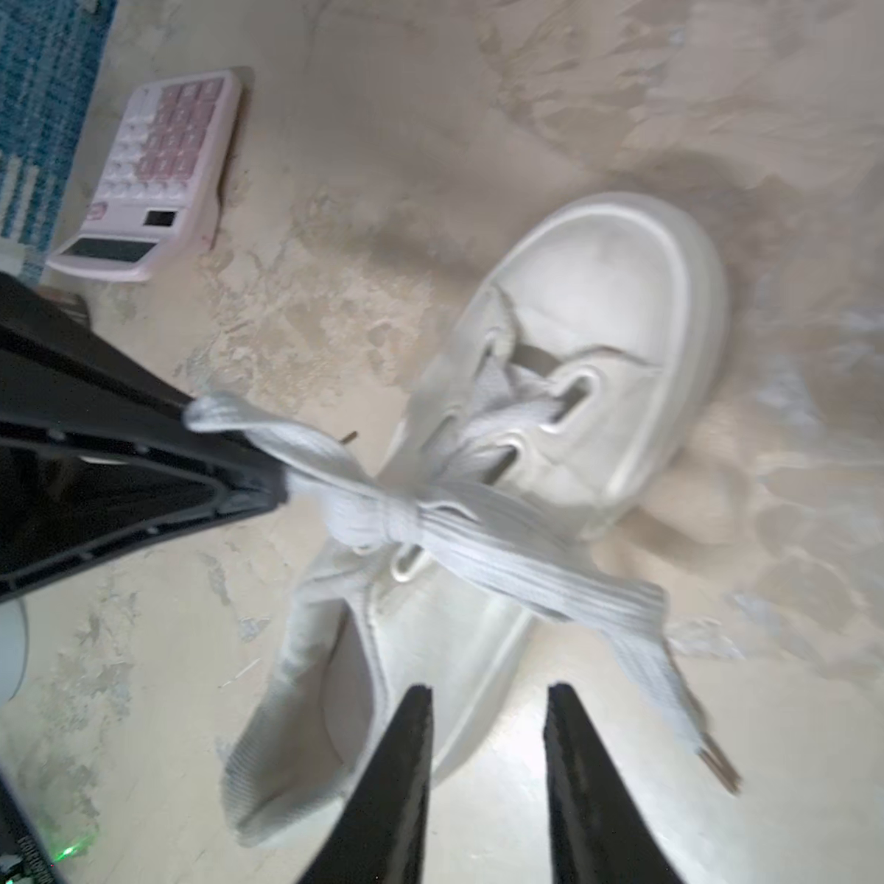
If you kept only the pixel columns with index above width / 2, would the pink calculator still be visible? Answer: no
To get the pink calculator more centred, should the arm rotate the camera a bit left? Answer: yes
Towing the pink calculator and the white sneaker away from the lens together, is the pink calculator the trailing one? Answer: no
If the camera's far clipping plane were pulled steadily inward, which of the white sneaker or the pink calculator would get clipped first? Answer: the pink calculator
